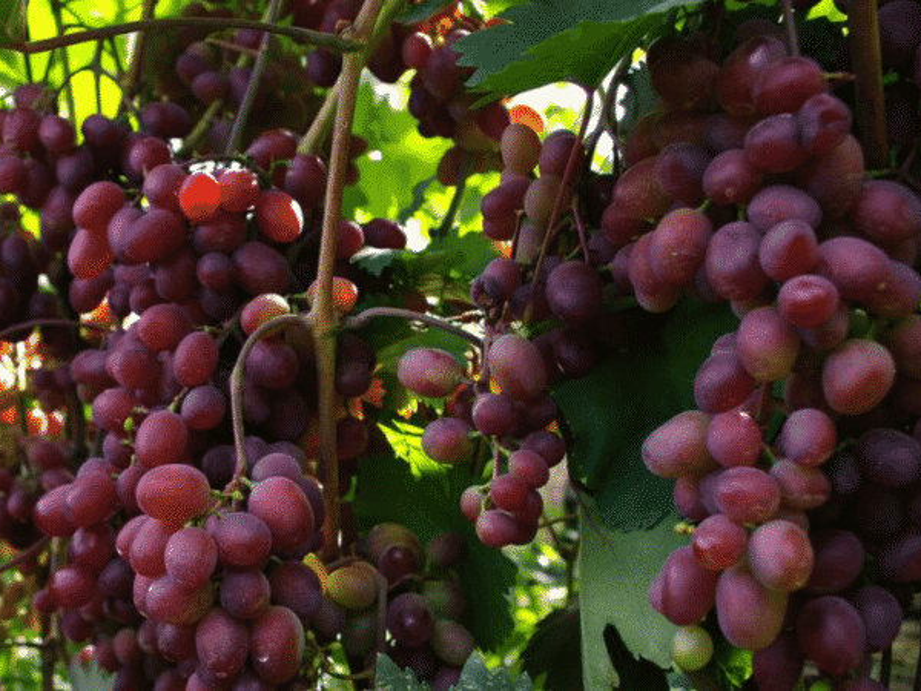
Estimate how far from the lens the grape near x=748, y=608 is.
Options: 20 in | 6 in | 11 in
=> 20 in
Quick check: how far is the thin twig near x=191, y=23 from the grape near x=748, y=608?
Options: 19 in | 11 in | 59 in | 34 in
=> 11 in
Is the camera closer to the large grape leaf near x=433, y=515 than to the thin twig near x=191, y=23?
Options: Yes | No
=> No
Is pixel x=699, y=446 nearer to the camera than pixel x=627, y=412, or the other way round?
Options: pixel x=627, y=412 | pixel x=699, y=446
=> pixel x=699, y=446
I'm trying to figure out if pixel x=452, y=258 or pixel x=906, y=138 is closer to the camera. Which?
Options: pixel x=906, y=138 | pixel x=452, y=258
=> pixel x=906, y=138
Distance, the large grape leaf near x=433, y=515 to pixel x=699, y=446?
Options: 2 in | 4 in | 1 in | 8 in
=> 8 in
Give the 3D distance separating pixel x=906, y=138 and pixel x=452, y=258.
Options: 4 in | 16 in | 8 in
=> 8 in
